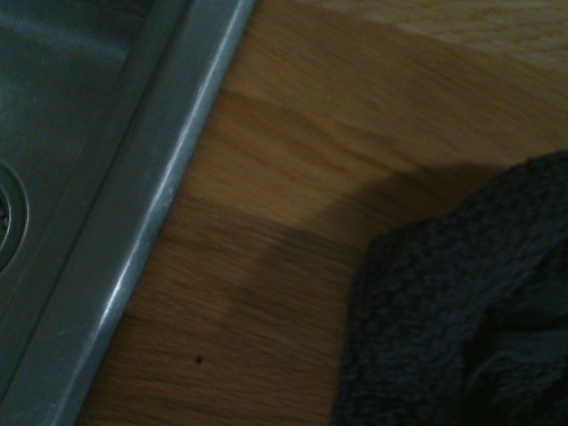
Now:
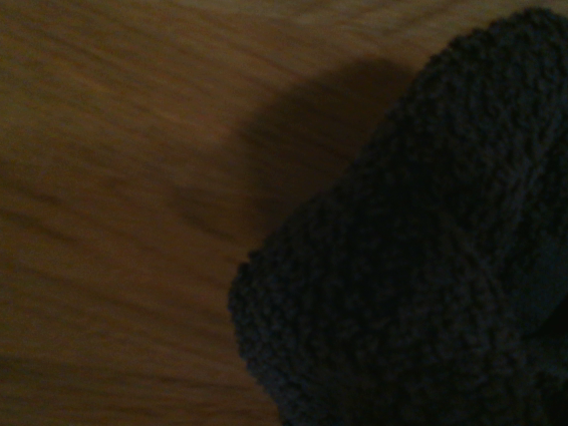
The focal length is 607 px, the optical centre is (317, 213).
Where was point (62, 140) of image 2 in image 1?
[440, 132]
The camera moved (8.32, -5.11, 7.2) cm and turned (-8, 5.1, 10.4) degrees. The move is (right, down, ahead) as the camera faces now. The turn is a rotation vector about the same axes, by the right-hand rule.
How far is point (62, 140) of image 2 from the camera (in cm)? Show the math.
Same point in image 1: (440, 132)
Lens distortion: small
Corrected for the turn = (440, 132) rotated by (8, -5.1, -10.4) degrees = (363, 29)
Disparity in x = 363 - 62 = 301 px
Pixels from centre = 363 - 317 = 46 px
Depth = (focal length * move right - pixels from centre * move ahead) / disparity = (607 * 8.32 - 46 * 7.2) / 301 = (5050.24 - 331.2) / 301 = 4719.04 / 301 = 15.7 cm
